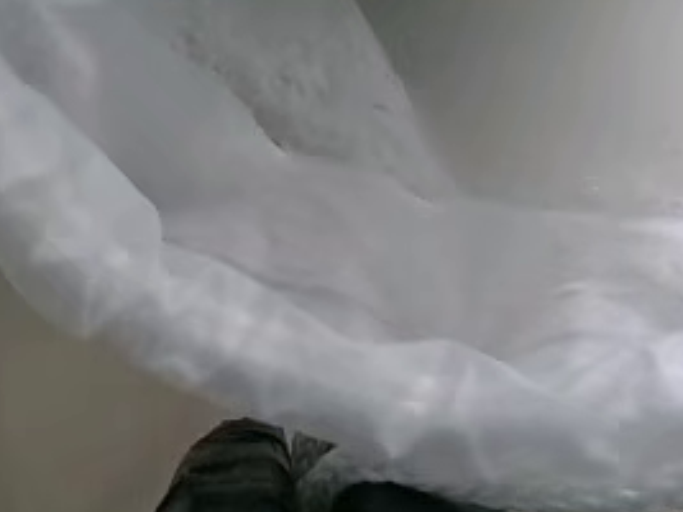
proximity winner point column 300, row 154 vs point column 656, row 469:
point column 656, row 469
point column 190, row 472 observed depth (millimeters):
73
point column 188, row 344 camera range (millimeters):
74
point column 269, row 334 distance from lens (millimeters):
75
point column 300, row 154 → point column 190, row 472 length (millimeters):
54
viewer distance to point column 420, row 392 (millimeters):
72
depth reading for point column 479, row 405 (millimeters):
72
